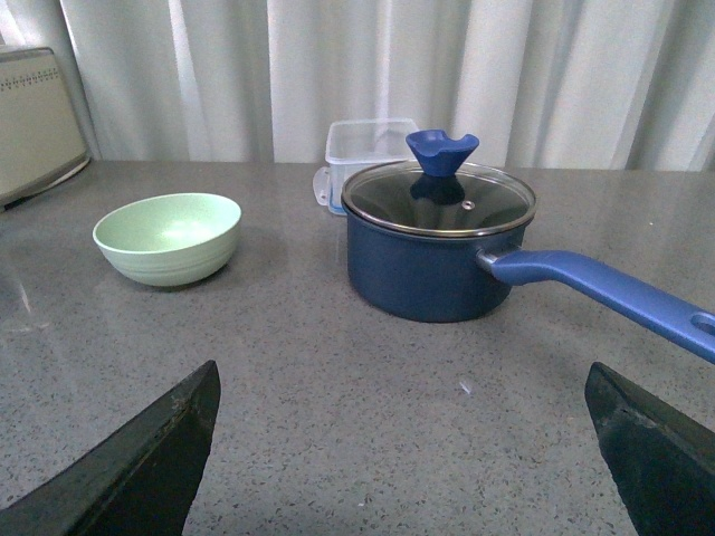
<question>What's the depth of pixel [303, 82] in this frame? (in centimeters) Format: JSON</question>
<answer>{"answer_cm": 69.9}</answer>
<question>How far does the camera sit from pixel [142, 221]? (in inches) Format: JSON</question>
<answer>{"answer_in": 18.6}</answer>
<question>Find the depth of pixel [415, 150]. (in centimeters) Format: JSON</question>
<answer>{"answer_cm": 38.1}</answer>
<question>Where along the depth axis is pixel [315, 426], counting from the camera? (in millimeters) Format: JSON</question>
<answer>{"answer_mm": 292}</answer>
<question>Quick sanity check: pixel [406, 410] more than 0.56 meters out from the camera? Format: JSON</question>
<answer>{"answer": false}</answer>
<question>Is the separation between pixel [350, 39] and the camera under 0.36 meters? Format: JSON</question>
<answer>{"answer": false}</answer>
